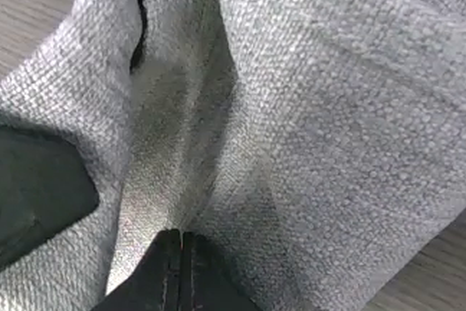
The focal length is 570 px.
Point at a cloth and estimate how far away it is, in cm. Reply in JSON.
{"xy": [269, 84], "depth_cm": 9.4}
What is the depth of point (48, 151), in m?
0.09
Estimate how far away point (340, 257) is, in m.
0.10
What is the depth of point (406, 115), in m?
0.09
